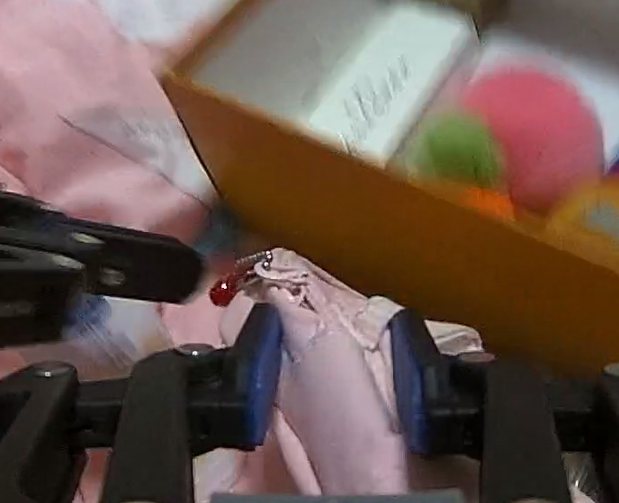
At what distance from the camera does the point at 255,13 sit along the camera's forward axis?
292 millimetres

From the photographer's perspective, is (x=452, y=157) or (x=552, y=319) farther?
(x=452, y=157)

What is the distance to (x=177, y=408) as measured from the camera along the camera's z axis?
85 mm

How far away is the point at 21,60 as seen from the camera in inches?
12.82

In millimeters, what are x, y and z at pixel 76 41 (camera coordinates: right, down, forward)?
(-125, -108, 331)

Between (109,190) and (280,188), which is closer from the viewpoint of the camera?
(280,188)

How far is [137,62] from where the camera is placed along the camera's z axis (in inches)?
13.10

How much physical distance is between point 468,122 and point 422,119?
6.7cm

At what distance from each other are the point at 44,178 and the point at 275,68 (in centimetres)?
13.0

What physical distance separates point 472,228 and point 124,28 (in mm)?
224

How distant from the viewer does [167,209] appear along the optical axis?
0.326 metres

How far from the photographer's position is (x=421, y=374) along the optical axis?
0.103 metres

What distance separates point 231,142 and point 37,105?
12.3cm

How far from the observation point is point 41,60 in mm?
327

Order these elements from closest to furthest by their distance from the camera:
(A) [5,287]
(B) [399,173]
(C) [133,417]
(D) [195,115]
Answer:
(C) [133,417]
(A) [5,287]
(B) [399,173]
(D) [195,115]

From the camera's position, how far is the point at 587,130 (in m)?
0.277

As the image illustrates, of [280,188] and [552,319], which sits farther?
[280,188]

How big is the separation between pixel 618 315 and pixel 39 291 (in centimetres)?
17.1

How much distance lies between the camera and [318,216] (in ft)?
0.914

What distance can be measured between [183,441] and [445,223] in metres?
0.159

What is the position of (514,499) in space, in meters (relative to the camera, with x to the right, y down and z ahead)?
(0.020, 0.026, 0.063)

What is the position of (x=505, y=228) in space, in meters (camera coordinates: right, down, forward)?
(0.060, -0.007, 0.202)

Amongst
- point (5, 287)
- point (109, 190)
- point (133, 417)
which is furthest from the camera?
point (109, 190)
